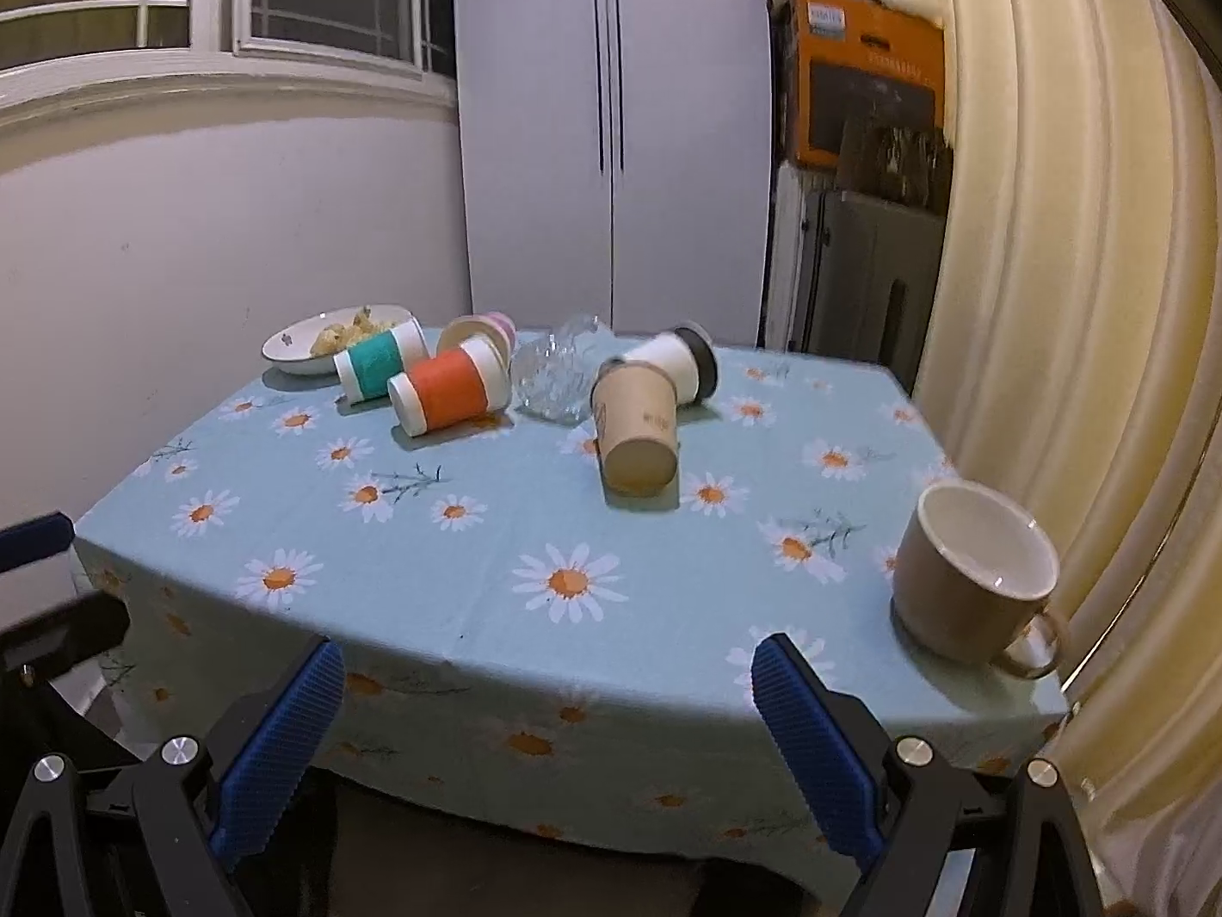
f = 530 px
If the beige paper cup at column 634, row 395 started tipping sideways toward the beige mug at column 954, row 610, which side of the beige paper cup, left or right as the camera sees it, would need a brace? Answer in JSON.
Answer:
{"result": "right"}
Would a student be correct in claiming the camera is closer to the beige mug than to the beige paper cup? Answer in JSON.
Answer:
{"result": "yes"}
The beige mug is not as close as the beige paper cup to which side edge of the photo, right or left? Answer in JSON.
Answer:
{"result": "left"}
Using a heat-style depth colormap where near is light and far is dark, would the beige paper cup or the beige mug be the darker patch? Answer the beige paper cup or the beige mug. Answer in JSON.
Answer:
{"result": "the beige paper cup"}
